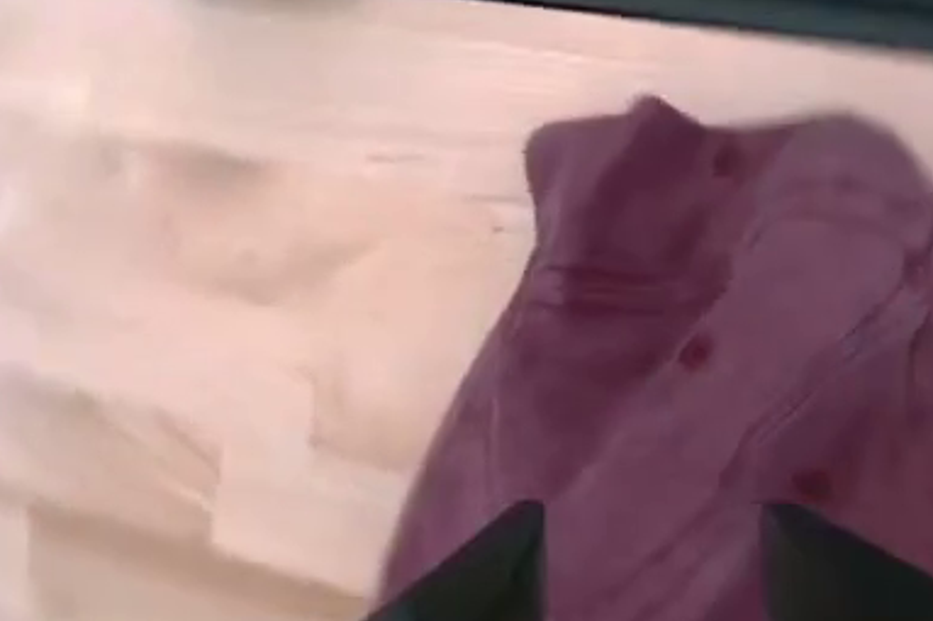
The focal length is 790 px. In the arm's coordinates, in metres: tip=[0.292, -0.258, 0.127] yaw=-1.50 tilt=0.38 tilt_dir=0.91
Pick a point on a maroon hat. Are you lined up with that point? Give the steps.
Maroon hat: pixel (763, 344)
Going straight down, the gripper lands at: (734, 448)
Gap right in the image ~ 0.007 m
Gap up in the image ~ 0.026 m
Image right, in the arm's axes = (cos(yaw), sin(yaw)) = (cos(-1.50), sin(-1.50)) = (0.071, -0.997)
Image up, in the arm's axes = (-sin(yaw), cos(yaw)) = (0.997, 0.071)
Move = gap right * image right + gap up * image up = 0.007 * (0.071, -0.997) + 0.026 * (0.997, 0.071) = (0.026, -0.005) m
Goal = tip + move = (0.292, -0.258) + (0.026, -0.005) = (0.318, -0.263) m
Length of the move = sqrt(0.026**2 + (-0.005)**2) = 0.026 m
Lined up (within 0.02 m)? 0.026 >= 0.02, so no
